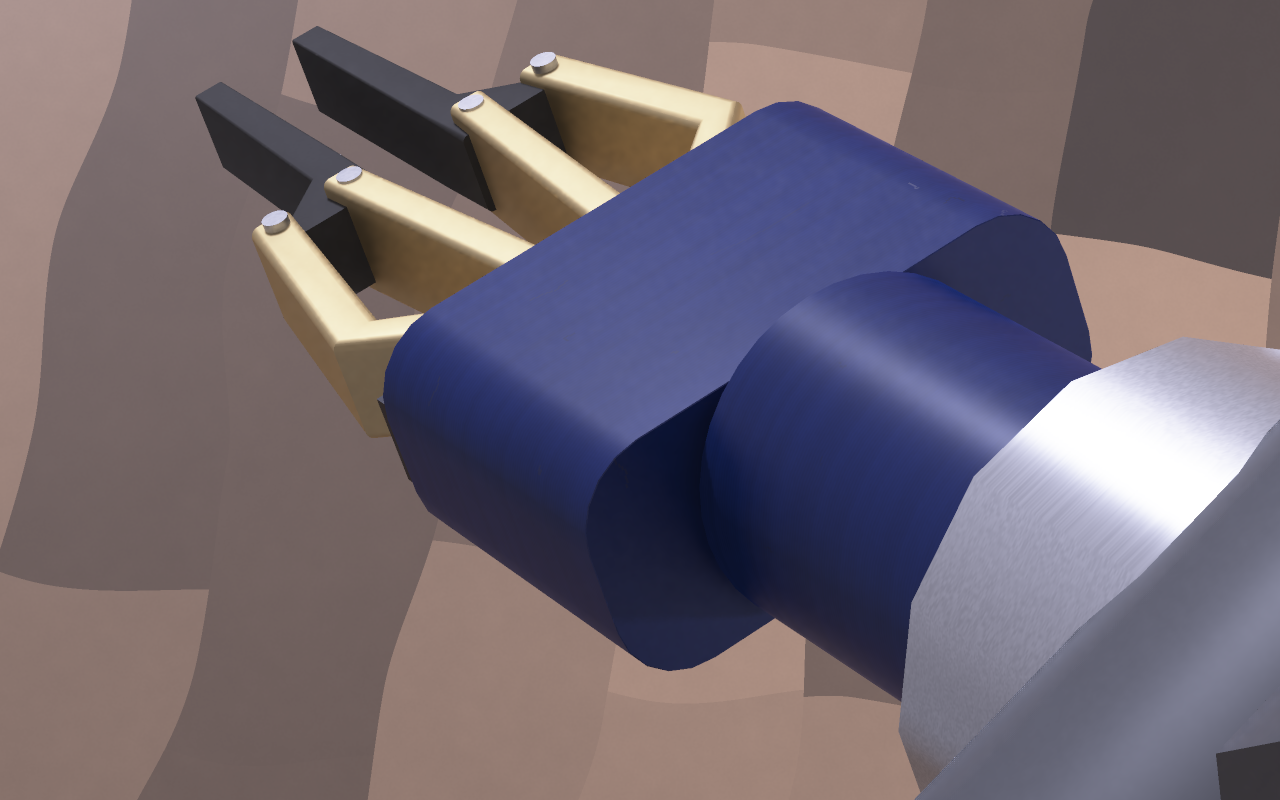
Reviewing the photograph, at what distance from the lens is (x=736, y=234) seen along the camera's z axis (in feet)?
2.440

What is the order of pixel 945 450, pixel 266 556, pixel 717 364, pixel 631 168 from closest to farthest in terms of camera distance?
pixel 945 450
pixel 717 364
pixel 631 168
pixel 266 556

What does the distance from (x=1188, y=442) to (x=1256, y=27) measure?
0.662m

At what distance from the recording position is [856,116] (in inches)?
49.82

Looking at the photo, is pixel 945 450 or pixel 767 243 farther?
pixel 767 243

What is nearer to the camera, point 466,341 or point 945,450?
point 945,450

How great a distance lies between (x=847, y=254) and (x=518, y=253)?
0.070m

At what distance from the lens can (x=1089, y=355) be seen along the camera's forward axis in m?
0.746

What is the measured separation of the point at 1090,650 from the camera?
59.6 centimetres

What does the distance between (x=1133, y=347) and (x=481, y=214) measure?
0.559ft

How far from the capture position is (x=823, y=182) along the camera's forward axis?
749mm

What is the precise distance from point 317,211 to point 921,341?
157 mm

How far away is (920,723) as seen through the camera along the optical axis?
2.116 feet

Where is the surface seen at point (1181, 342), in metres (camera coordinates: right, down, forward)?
(0.072, -0.008, 0.652)

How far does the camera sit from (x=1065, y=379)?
67.6 cm

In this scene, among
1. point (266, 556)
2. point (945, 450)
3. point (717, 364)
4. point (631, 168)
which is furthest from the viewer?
point (266, 556)

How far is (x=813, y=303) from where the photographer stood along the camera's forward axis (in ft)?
2.320

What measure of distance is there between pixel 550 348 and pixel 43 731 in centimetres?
51.0

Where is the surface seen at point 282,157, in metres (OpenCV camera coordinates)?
(-0.061, -0.041, 0.834)

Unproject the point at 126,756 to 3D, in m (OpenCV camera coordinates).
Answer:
(-0.128, 0.089, 1.215)

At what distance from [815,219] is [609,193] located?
0.180 feet

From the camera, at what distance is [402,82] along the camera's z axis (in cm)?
84.4

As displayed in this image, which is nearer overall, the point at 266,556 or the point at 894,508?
the point at 894,508
